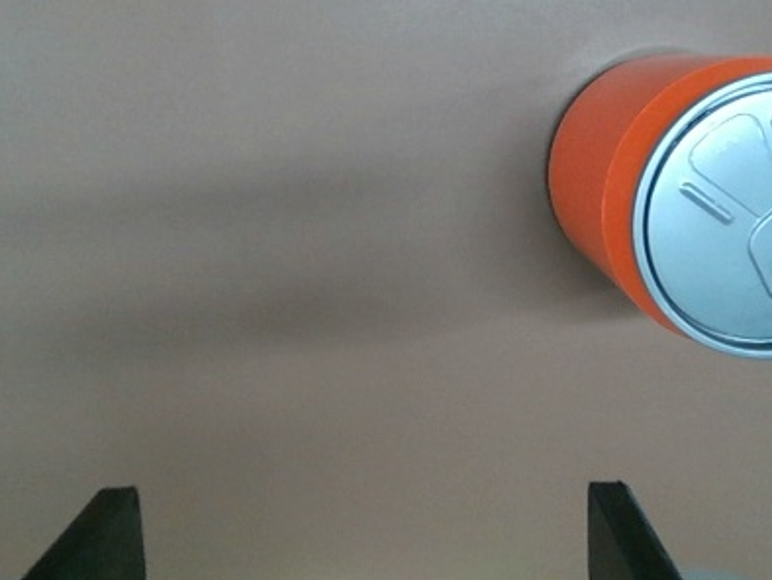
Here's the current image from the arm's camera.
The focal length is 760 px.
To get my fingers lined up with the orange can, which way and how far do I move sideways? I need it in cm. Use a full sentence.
The arm's lateral step to align the jaws with the orange can is 19.2 centimeters right.
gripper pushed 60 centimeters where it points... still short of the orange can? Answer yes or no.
No.
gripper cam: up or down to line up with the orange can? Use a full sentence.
In the camera picture, the vertical way to aim at the orange can is up.
